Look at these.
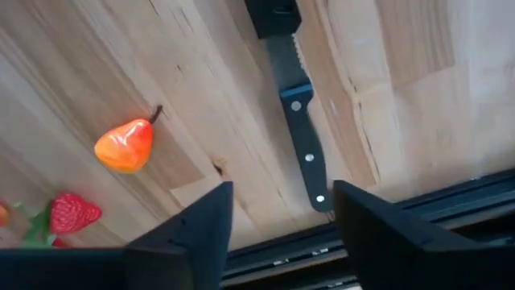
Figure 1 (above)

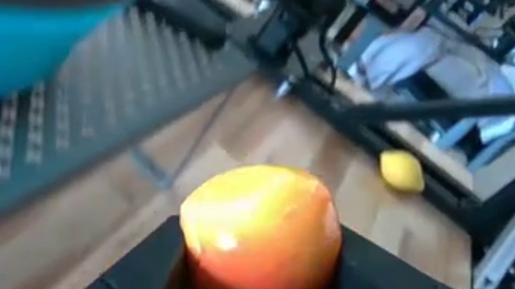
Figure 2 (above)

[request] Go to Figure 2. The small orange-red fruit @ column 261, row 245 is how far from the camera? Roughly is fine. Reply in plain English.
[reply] The small orange-red fruit @ column 261, row 245 sits 83 millimeters from the camera.
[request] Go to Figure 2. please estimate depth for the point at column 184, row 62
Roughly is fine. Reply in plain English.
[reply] The depth of the point at column 184, row 62 is 306 millimeters.
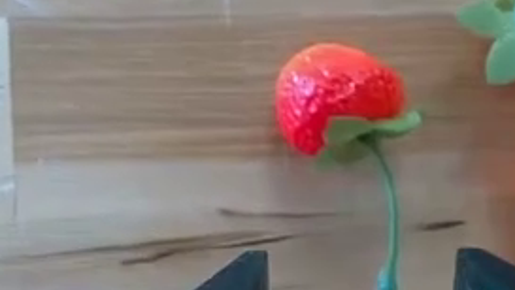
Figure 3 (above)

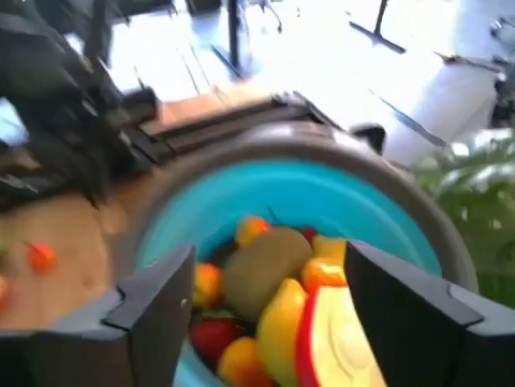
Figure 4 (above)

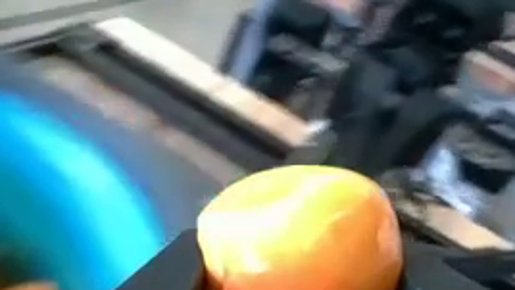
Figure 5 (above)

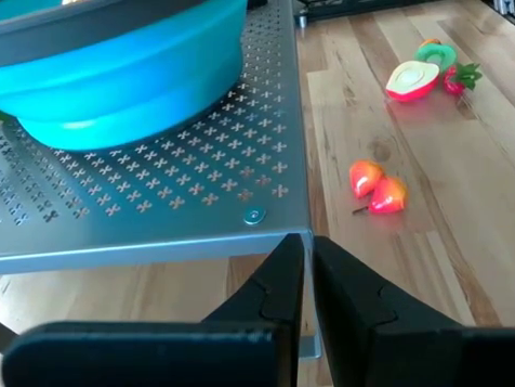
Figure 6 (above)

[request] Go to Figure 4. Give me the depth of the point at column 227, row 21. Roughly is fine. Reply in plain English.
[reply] The point at column 227, row 21 appears at a camera distance of 2445 millimeters.
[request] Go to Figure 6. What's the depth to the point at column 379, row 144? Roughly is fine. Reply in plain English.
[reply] The camera is separated from the point at column 379, row 144 by 374 millimeters.
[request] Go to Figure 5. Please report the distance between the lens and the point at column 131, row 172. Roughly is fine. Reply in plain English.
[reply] The point at column 131, row 172 has a depth from the camera of 235 millimeters.
